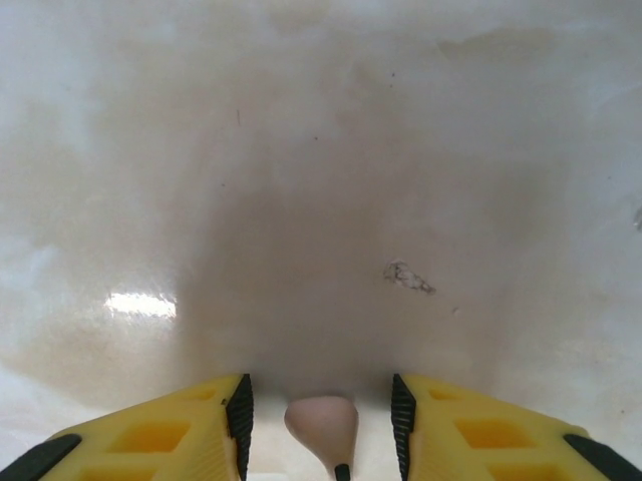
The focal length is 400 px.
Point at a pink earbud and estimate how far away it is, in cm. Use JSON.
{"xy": [321, 426], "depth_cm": 8.8}
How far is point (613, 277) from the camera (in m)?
0.084
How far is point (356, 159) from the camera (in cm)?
7.6
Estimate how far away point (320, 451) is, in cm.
8.9
